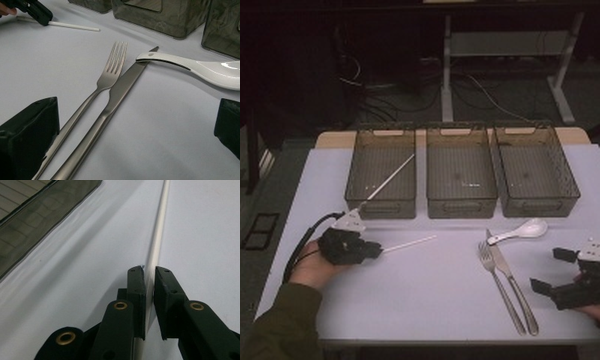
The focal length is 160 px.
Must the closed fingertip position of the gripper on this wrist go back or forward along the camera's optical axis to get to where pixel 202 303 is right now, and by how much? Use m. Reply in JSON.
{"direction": "back", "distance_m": 0.043}

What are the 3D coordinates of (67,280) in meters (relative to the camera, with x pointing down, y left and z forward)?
(0.007, 0.037, 0.119)

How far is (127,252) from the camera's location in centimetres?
12.8

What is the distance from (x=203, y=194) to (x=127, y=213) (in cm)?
8.2

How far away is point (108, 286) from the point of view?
0.383 ft

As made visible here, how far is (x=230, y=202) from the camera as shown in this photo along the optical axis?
15.0 cm

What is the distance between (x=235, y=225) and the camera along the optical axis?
13.9 cm

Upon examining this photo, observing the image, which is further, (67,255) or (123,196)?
(123,196)

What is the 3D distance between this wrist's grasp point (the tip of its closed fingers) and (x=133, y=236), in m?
0.042

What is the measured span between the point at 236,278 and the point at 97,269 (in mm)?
107

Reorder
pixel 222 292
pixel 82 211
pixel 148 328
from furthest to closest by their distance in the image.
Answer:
1. pixel 82 211
2. pixel 222 292
3. pixel 148 328

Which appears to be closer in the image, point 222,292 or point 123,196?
point 222,292

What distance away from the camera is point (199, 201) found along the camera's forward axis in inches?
5.93

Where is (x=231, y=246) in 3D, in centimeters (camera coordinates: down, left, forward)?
(-2.0, -9.5, 13.0)

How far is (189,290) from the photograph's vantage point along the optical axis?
115 mm

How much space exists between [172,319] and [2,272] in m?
0.112

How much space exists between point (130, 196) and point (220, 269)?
0.335 feet

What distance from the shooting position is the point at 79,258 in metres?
0.126

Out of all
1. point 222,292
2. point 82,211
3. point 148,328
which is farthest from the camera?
point 82,211

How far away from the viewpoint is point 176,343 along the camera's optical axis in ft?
0.312

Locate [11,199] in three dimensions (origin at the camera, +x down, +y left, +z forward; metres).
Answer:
(-0.060, 0.091, 0.145)

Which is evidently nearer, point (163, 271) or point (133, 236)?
point (163, 271)

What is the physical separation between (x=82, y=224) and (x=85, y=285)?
5.4 centimetres

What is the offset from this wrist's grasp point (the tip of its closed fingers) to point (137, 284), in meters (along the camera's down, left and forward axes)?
(0.000, 0.010, -0.028)

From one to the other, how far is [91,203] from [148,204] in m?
0.052

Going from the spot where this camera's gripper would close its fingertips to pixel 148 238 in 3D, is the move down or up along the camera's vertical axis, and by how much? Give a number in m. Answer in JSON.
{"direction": "up", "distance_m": 0.034}

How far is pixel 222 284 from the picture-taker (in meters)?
0.116
